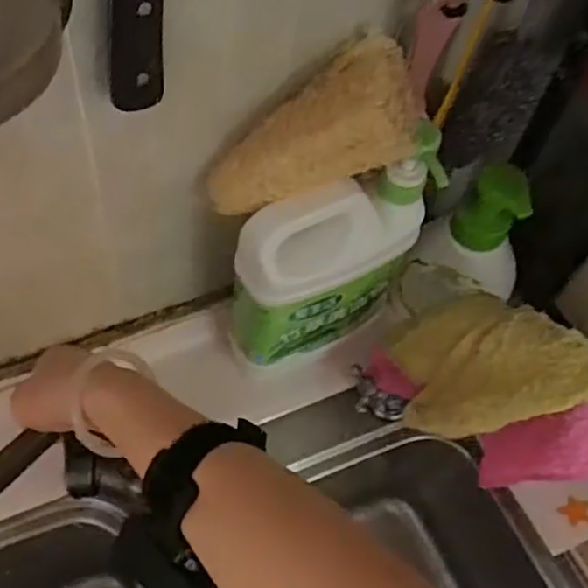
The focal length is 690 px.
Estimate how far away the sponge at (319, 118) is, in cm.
45.1
